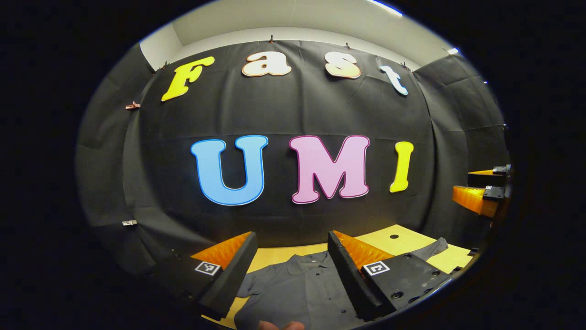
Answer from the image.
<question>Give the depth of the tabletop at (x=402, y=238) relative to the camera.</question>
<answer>0.563 meters.</answer>
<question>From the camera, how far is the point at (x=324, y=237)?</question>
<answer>0.693 meters.</answer>
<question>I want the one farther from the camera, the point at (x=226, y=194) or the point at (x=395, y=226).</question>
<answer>The point at (x=395, y=226).</answer>
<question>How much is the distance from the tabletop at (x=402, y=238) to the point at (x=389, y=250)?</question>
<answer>0.157 meters.</answer>
